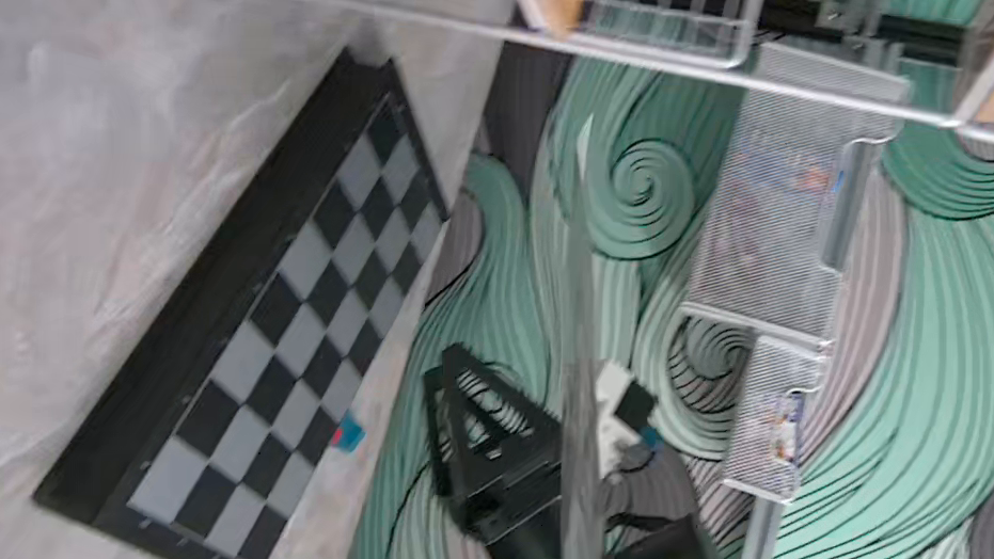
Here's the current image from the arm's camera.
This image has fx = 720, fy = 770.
- longest dimension the chessboard
Give it in centimeters.
= 35.3
